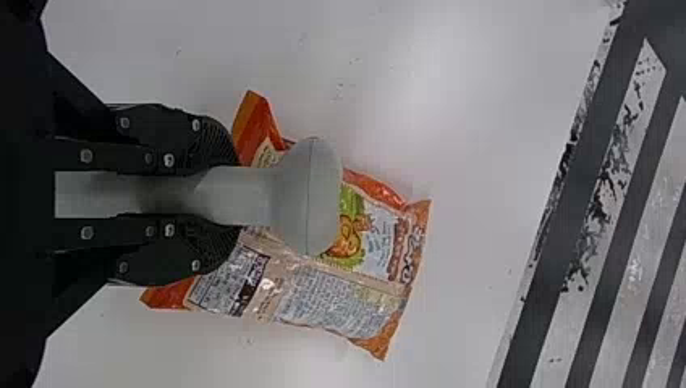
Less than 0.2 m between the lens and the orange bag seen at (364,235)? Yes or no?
No.
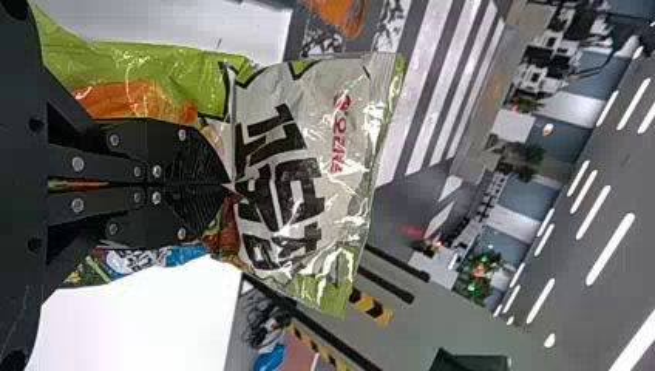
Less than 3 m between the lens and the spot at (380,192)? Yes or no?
No.
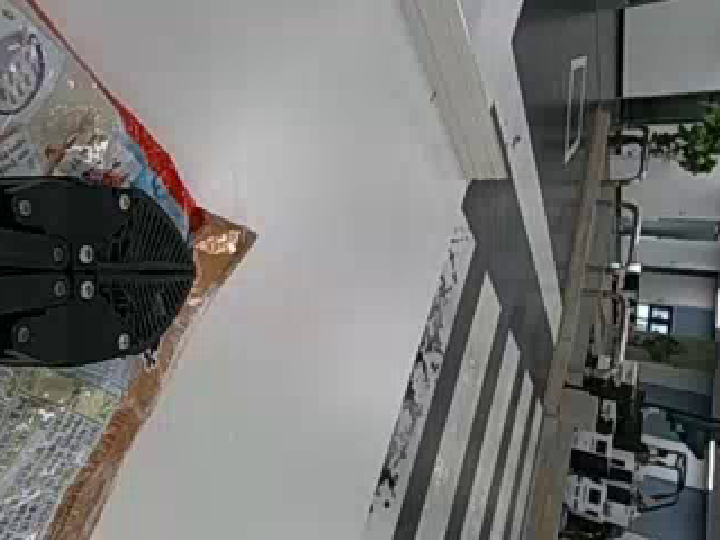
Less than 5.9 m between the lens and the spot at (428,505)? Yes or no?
Yes.
